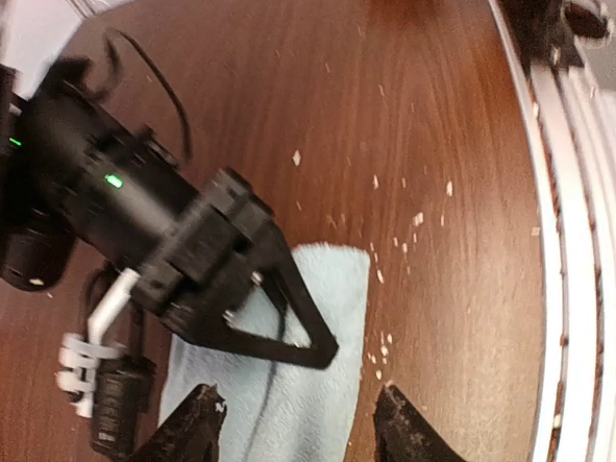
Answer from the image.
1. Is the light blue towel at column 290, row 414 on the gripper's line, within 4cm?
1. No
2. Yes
1
